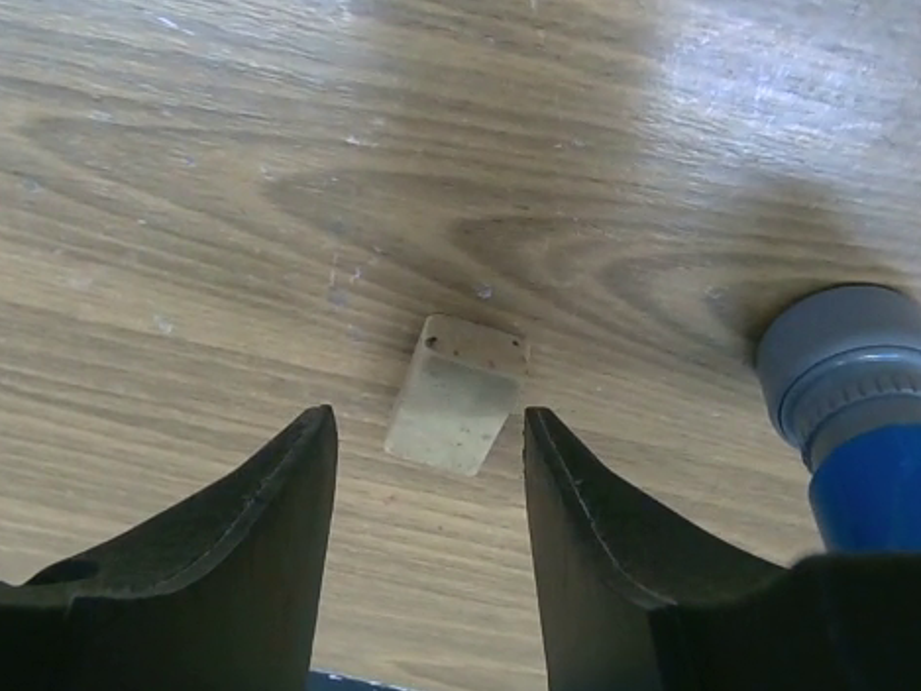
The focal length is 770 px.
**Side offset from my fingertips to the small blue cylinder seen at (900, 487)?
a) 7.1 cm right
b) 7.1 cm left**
a

